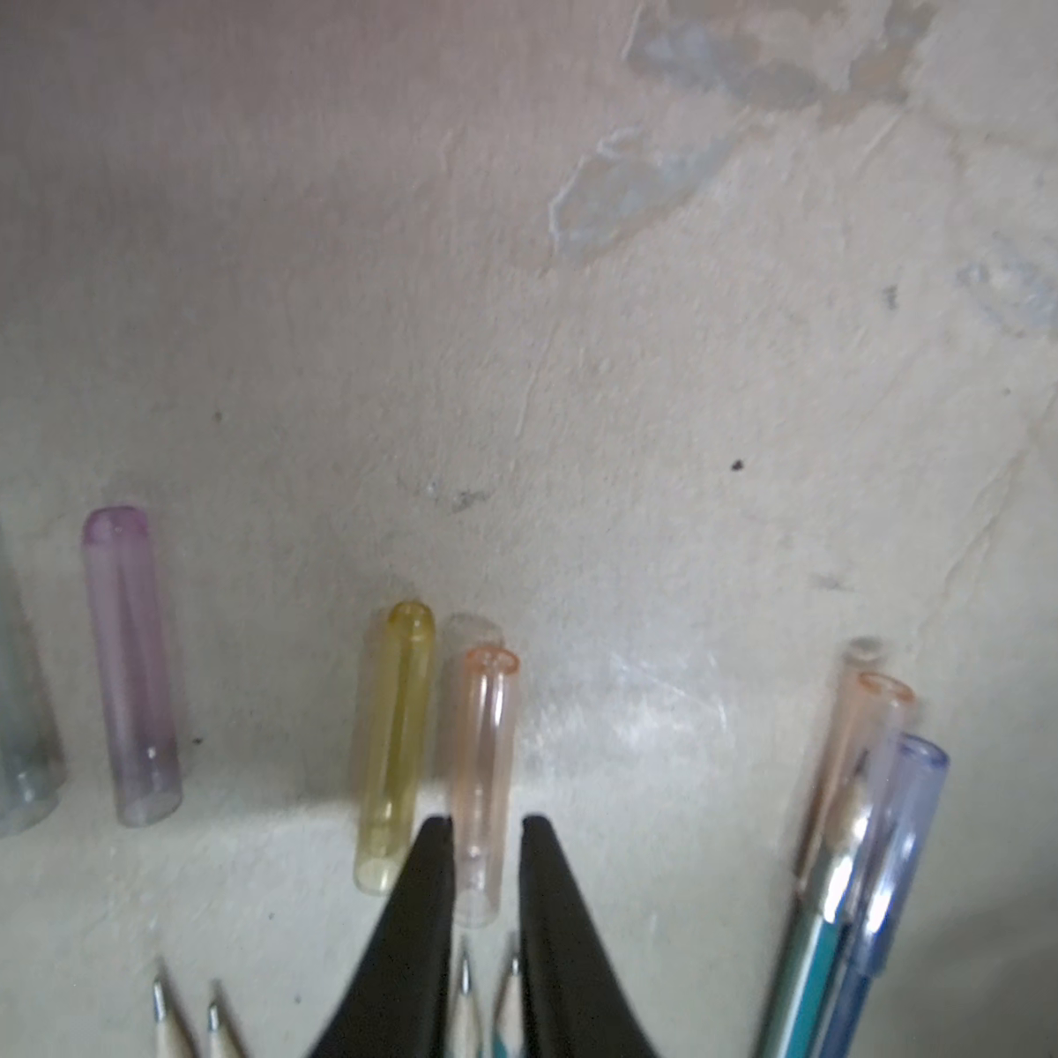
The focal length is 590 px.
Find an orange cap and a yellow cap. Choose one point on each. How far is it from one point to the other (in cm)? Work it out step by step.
Orange cap: at (482, 778), depth ≈ 11.0 cm
Yellow cap: at (393, 743), depth ≈ 10.7 cm
Offset in the image plane ≈ 1.8 cm
Depth offset = 11.0 - 10.7 = 0.3 cm
Distance = sqrt(offset in the image plane^2 + depth offset^2) = sqrt(1.8^2 + 0.3^2) = 1.8 cm
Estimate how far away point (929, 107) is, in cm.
10.1
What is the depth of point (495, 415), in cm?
10.1
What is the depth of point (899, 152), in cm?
10.2
